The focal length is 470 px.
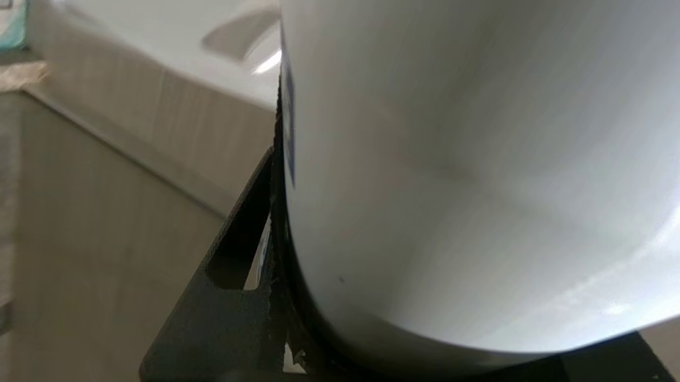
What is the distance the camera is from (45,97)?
0.856 meters

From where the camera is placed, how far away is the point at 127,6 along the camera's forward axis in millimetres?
274

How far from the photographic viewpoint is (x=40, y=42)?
84.0cm

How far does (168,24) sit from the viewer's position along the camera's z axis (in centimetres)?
27.3

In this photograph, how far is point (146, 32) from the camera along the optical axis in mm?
279
